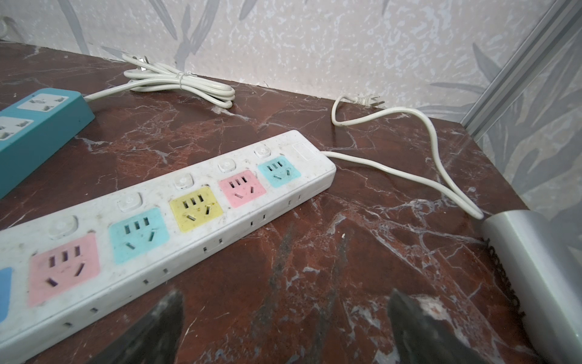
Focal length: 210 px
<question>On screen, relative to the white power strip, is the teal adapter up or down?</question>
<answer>up</answer>
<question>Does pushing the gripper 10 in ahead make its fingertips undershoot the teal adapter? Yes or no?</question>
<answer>no</answer>
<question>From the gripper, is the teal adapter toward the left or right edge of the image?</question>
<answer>left</answer>
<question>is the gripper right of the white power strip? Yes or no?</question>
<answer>yes</answer>
